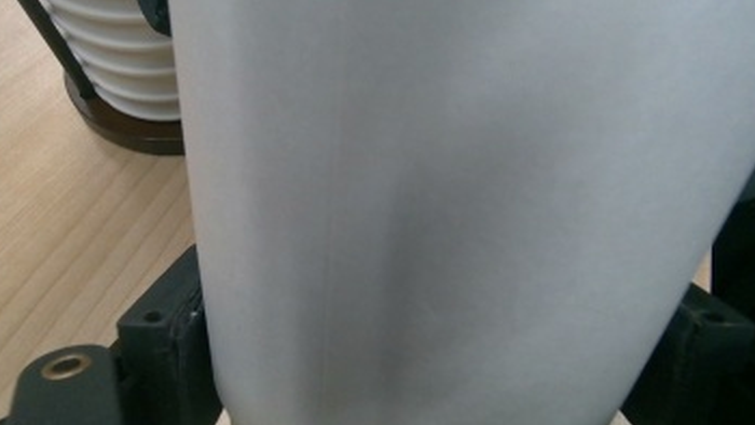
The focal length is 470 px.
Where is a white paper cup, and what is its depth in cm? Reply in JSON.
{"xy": [458, 225], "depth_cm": 4.6}
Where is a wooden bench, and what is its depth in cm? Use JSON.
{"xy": [7, 244], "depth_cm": 19.0}
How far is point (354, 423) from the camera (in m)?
0.06
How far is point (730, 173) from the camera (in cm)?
4.9
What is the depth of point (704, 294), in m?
0.07
